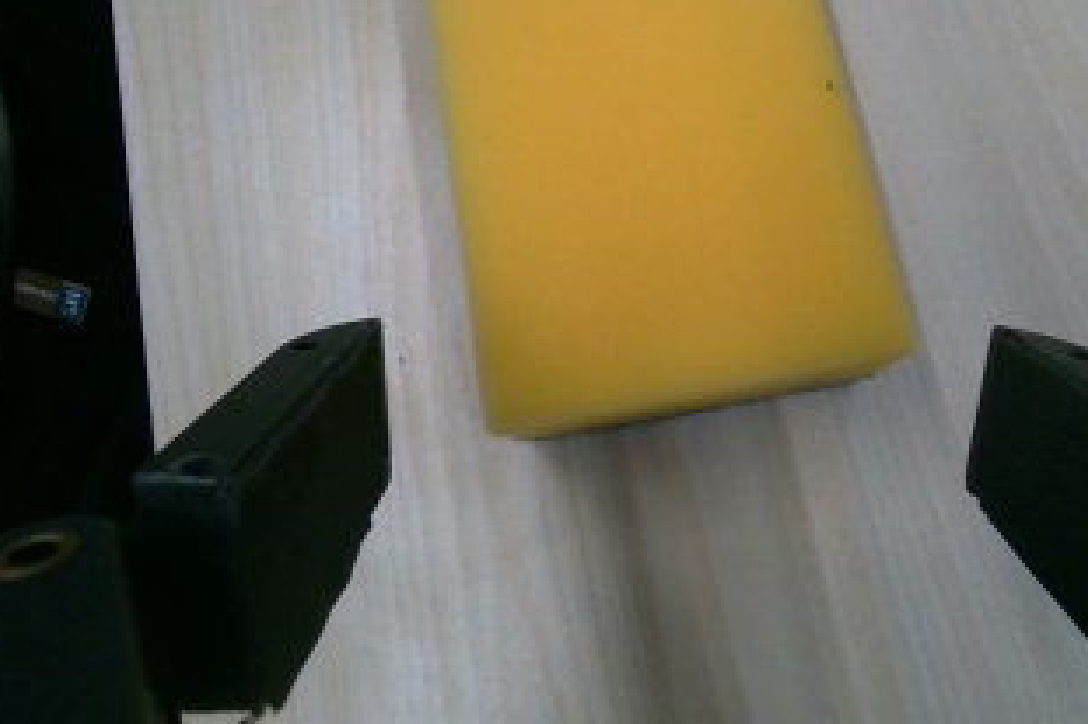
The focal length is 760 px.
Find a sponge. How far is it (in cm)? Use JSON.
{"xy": [659, 148], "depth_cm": 12.8}
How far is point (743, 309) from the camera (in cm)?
12.2
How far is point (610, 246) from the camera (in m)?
0.125
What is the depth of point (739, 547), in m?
0.147
